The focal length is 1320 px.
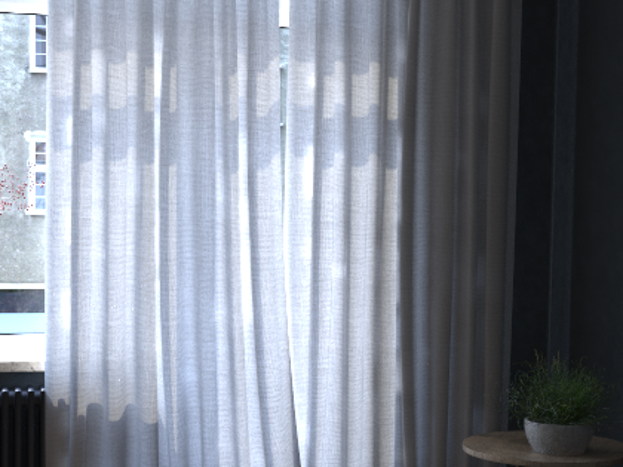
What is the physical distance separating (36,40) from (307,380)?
1.68 m

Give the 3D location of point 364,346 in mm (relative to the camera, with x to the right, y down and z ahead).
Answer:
(205, 438, 5090)

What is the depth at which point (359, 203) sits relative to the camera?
503 centimetres

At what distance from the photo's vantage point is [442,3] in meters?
5.11

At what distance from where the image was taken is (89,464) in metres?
4.85

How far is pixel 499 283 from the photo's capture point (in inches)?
204

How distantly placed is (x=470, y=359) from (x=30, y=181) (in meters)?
1.85

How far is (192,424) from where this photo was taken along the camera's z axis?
16.1 feet

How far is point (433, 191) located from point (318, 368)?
0.83m

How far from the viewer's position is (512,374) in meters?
5.44

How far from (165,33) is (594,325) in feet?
6.47

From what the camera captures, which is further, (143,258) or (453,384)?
(453,384)

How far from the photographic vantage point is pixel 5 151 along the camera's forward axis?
201 inches

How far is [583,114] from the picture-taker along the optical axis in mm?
5193

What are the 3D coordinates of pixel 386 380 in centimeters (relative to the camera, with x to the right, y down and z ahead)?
(29, 57, 507)

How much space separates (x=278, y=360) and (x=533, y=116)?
4.91ft

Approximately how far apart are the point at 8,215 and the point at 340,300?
133 centimetres

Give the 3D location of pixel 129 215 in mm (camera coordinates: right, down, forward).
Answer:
(-668, -64, 4856)

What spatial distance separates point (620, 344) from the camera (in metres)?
4.86

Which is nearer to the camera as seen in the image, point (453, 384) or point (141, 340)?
point (141, 340)
